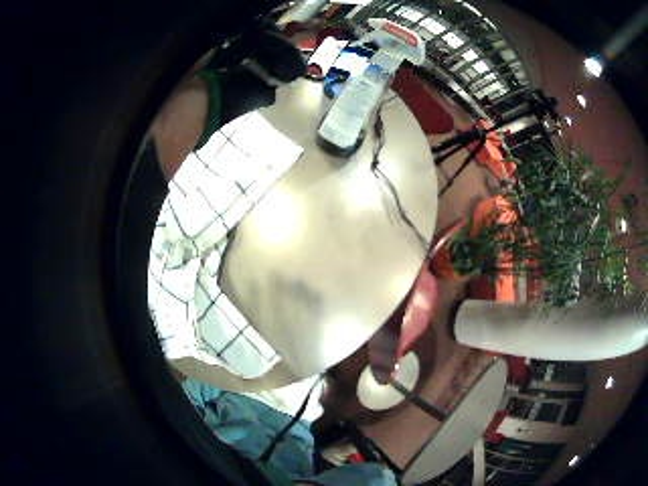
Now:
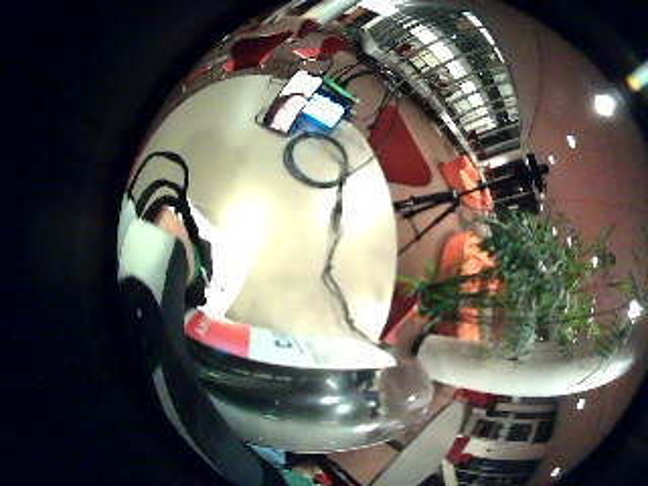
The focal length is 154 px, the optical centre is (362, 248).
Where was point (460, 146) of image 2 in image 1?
[475, 113]
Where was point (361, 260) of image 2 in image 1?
[405, 164]
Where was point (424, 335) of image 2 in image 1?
[460, 301]
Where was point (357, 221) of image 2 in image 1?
[395, 135]
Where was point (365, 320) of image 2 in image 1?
[416, 217]
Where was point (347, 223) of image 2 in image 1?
[387, 135]
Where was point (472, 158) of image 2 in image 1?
[490, 124]
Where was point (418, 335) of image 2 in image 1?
[454, 301]
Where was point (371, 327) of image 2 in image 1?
[423, 225]
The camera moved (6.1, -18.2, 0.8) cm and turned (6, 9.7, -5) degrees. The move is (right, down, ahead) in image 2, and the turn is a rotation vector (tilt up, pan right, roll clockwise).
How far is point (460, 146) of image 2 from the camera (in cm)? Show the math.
Match in image 1: (475, 113)
Lens distortion: too large to triangulate
Depth ~ 328.5 cm
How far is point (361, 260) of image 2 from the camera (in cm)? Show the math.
Match in image 1: (405, 164)
Lens distortion: too large to triangulate
Depth ~ 34.8 cm
